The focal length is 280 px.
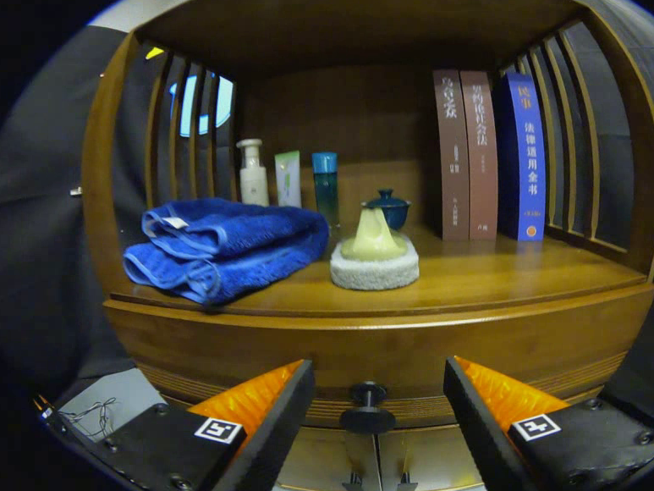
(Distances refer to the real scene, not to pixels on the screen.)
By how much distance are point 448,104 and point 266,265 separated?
302 mm

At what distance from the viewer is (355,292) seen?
0.204 m

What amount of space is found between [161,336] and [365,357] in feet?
0.563

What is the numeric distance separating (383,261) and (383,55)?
45.4 cm

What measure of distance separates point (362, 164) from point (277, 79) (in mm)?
281

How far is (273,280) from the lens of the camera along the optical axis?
23.7 cm

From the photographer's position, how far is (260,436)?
0.068 metres

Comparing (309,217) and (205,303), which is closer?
(205,303)

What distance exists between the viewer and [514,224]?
29.8cm

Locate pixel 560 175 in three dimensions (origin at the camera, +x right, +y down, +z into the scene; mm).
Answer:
(333, -124, 286)

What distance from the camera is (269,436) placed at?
0.070 m

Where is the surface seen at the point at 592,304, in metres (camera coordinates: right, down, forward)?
(0.185, 0.048, 0.124)

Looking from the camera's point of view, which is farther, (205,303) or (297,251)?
(297,251)

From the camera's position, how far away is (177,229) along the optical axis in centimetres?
25.8

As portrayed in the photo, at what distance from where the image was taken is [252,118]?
19.60 inches

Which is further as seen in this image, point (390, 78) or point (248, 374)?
point (390, 78)

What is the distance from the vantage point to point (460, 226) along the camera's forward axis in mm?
322

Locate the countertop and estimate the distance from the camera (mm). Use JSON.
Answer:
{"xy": [508, 274], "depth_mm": 195}

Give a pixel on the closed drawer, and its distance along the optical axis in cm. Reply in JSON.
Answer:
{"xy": [381, 350], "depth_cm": 15.8}
